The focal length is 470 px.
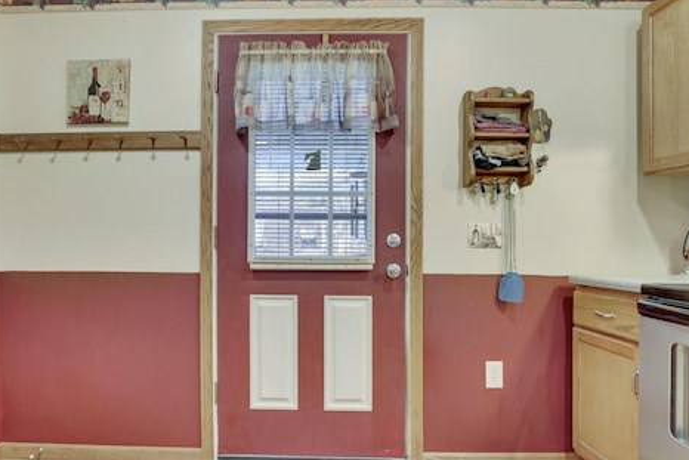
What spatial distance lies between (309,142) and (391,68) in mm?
537

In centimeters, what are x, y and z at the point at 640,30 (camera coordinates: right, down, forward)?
(142, -96, 247)

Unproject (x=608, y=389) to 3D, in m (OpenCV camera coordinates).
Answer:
(1.11, 0.68, 2.08)

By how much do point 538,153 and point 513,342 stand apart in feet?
3.10

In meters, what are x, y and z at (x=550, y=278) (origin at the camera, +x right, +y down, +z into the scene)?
(1.01, 0.25, 2.42)

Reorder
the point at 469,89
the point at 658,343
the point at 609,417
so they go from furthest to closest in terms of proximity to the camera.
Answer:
1. the point at 469,89
2. the point at 609,417
3. the point at 658,343

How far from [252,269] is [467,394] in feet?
4.07

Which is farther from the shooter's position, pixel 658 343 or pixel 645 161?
pixel 645 161

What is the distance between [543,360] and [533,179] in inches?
35.0

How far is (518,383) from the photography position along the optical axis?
2382 mm

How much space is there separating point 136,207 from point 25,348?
3.03 feet

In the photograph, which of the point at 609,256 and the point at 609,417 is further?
the point at 609,256

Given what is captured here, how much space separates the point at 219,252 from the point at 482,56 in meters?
1.63

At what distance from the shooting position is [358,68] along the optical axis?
2.35 meters

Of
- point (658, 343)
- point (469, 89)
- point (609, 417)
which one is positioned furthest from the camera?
point (469, 89)

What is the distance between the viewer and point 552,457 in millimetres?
2362

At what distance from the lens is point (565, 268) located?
243cm

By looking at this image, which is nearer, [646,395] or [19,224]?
[646,395]

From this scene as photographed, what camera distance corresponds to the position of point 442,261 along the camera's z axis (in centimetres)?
238

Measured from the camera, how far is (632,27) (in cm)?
251

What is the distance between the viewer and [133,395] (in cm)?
224

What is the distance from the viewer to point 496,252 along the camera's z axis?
2405mm

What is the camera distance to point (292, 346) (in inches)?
91.3
